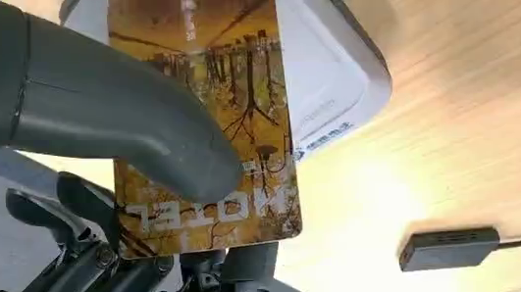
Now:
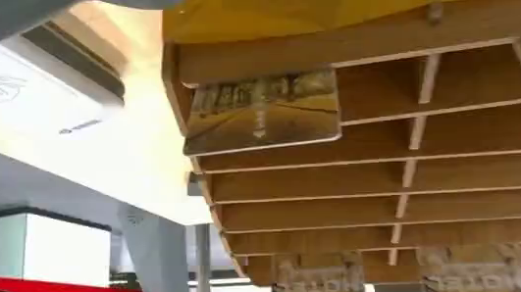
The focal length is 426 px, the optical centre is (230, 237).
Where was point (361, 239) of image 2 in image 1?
out of view
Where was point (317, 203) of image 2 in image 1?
out of view
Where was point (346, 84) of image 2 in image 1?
out of view
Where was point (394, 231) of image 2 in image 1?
out of view
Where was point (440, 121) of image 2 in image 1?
out of view
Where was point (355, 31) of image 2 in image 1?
out of view
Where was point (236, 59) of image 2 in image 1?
out of view
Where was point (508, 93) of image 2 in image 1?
out of view
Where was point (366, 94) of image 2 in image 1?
out of view
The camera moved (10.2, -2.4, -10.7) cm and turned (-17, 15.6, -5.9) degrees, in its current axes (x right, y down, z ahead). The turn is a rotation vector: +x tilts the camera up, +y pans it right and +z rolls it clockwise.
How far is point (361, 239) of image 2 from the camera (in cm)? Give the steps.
Match in image 1: out of view, so can't triangulate
Estimated depth ≈ 25.1 cm
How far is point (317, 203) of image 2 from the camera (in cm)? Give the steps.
Match in image 1: out of view, so can't triangulate
Estimated depth ≈ 23.6 cm
